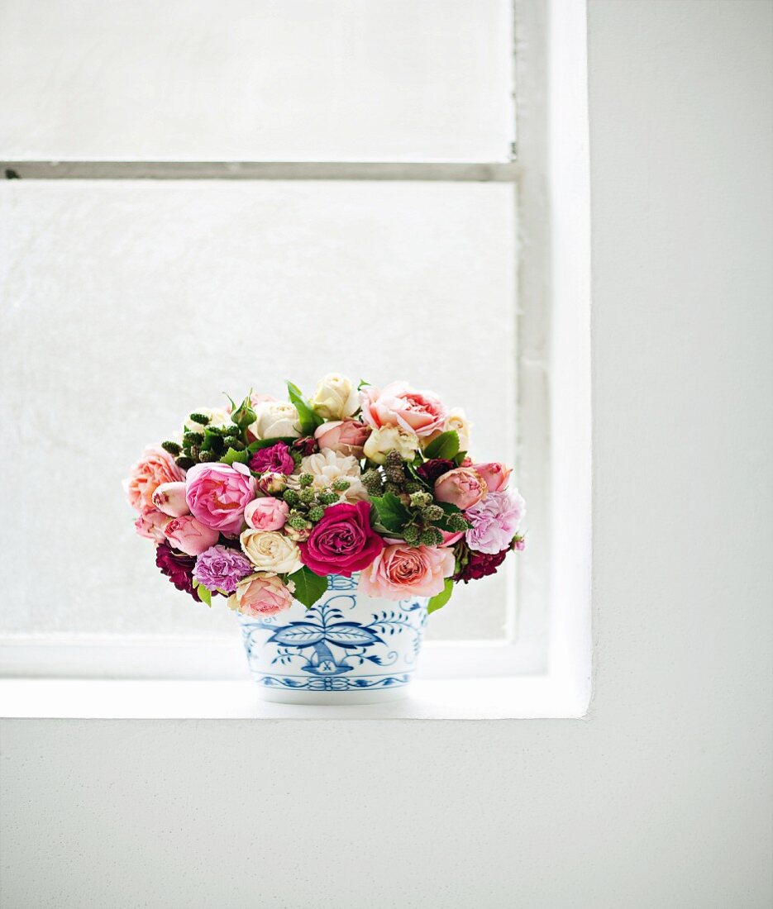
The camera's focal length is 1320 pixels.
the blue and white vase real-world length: 14 cm
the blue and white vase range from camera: 103 cm
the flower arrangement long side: 30 cm
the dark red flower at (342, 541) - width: 6 cm
